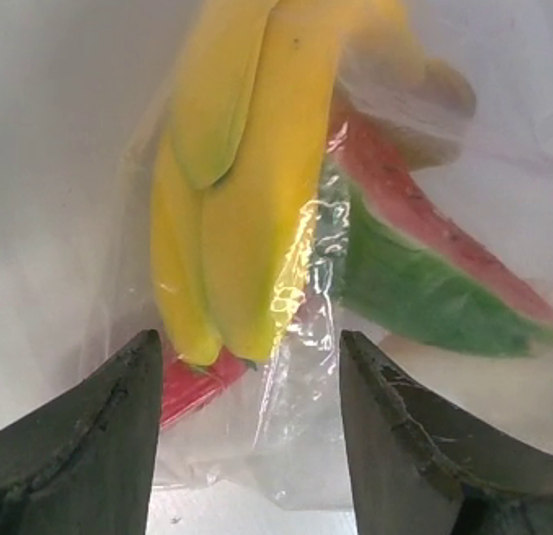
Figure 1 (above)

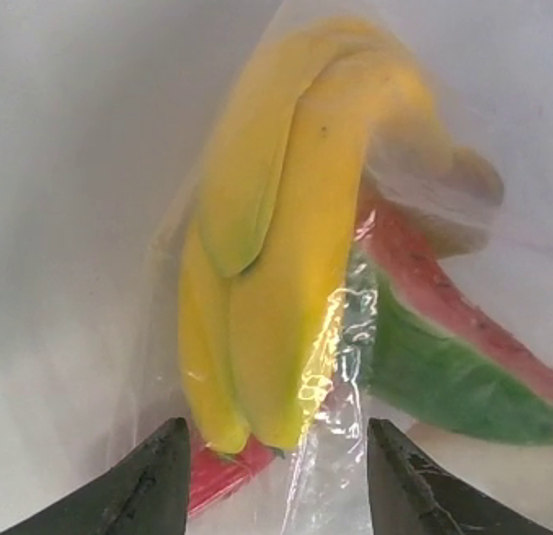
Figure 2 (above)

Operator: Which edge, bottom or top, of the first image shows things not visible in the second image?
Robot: bottom
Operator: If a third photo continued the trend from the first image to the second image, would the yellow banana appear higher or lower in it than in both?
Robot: lower
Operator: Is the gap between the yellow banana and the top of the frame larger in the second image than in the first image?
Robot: yes
